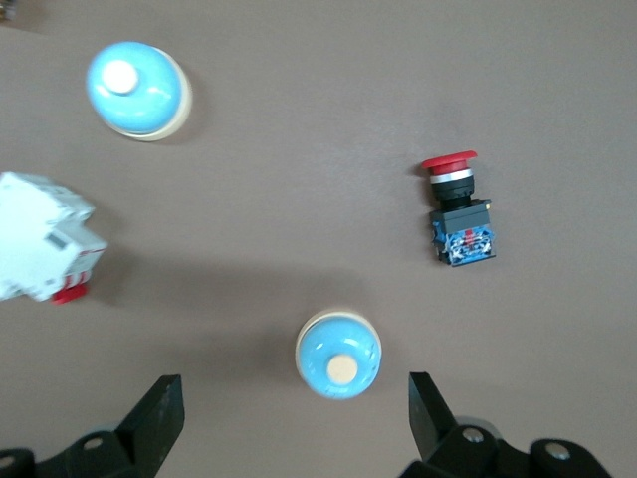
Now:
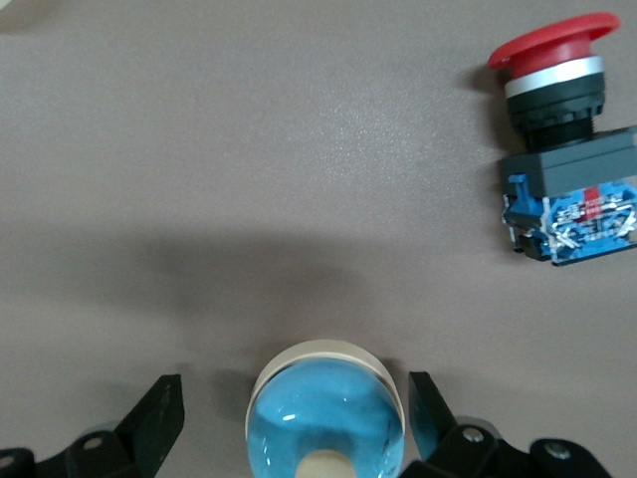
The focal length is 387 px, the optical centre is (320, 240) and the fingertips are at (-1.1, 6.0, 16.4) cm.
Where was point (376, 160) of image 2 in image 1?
[366, 212]
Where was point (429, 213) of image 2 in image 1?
[393, 240]
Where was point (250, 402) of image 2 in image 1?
[299, 339]
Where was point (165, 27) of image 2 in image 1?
[256, 142]
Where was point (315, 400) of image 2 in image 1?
[334, 336]
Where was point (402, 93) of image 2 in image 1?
[380, 177]
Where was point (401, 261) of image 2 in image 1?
[379, 265]
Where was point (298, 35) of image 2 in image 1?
[325, 146]
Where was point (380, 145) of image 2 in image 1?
[368, 204]
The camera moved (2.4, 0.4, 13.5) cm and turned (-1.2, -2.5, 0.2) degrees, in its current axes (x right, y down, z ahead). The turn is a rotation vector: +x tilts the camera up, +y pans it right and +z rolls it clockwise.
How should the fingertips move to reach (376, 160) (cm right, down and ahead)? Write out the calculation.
In image 1: (366, 212)
Lens distortion: small
Without the rotation = (366, 212) rotated by (1.2, 2.5, -0.2) degrees = (383, 203)
Disparity in y = 203 - 160 = 43 px
Pixels from centre = 203 - 240 = -37 px
Depth = (focal length × move down - pixels from centre × move ahead) / disparity = (387 × 0.4 - (-37) × 13.5) / 43 = (154.8 - (-499.5)) / 43 = 654.3 / 43 = 15.2 cm
Right of the camera = (x - centre x) × depth / focal length = (376 - 320) × 15.2 / 387 = 2.2 cm
Down from the camera = (y - centre y) × depth / focal length = (160 - 240) × 15.2 / 387 = -3.1 cm
Offset = (right, down, depth) - fingertips = (2.2, -3.1, 15.2) - (-1.1, 6.0, 16.4) = (3.3, -9.1, -1.2) cm
Is that point where the fingertips would close? no
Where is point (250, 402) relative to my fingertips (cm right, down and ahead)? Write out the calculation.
In image 1: (299, 339)
Lens distortion: small
Without the rotation = (299, 339) rotated by (1.2, 2.5, -0.2) degrees = (316, 330)
Disparity in y = 330 - 402 = -72 px
Pixels from centre = 330 - 240 = 90 px
Depth = (focal length × move down - pixels from centre × move ahead) / disparity = (387 × 0.4 - 90 × 13.5) / (-72) = (154.8 - 1215) / (-72) = -1060.2 / (-72) = 14.7 cm
Right of the camera = (x - centre x) × depth / focal length = (250 - 320) × 14.7 / 387 = -2.7 cm
Down from the camera = (y - centre y) × depth / focal length = (402 - 240) × 14.7 / 387 = 6.2 cm
Offset = (right, down, depth) - fingertips = (-2.7, 6.2, 14.7) - (-1.1, 6.0, 16.4) = (-1.6, 0.2, -1.7) cm
Is that point where the fingertips would close? yes
